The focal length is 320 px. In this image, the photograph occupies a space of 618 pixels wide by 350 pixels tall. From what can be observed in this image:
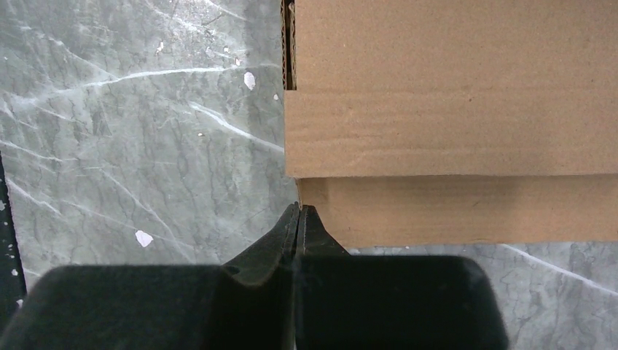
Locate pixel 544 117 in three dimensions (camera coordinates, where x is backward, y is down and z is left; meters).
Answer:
(-0.110, -0.020, -0.081)

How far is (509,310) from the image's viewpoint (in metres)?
0.187

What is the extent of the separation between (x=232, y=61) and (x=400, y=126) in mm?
93

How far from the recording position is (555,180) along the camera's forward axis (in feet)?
0.534

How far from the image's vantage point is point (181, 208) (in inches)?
6.83

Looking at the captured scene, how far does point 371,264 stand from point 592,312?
0.768 feet

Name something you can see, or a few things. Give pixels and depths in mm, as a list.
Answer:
- paper box (452,95): 110 mm

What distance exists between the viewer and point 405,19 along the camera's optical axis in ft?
0.349

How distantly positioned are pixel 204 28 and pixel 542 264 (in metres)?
0.224

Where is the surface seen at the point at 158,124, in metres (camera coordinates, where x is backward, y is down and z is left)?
(-0.163, -0.025, 0.081)

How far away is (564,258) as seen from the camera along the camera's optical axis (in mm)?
180

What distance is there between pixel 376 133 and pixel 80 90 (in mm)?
152

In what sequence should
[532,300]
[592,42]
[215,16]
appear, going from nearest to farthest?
[592,42] → [215,16] → [532,300]

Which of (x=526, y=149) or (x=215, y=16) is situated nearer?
(x=526, y=149)

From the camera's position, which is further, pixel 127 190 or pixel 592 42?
pixel 127 190

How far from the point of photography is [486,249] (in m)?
0.179

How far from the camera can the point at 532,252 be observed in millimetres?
179

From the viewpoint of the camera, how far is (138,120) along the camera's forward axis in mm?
163
